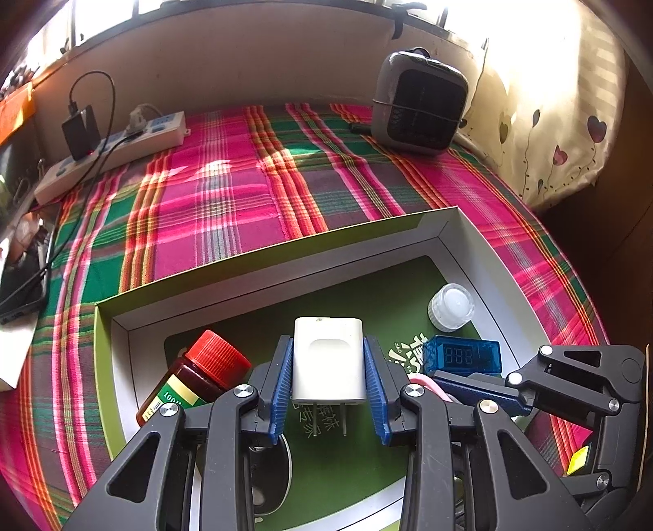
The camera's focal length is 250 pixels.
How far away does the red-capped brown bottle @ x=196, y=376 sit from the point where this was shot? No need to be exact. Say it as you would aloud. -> nine centimetres
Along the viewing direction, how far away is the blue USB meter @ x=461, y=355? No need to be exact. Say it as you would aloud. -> twelve centimetres
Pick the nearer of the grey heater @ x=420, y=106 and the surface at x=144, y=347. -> the surface at x=144, y=347
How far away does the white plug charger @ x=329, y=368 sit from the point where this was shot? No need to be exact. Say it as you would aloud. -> eleven centimetres
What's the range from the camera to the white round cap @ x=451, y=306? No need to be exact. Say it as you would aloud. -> fourteen centimetres
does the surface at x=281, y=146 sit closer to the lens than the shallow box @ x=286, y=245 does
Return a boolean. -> false
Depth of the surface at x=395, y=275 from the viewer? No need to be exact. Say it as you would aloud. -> sixteen centimetres
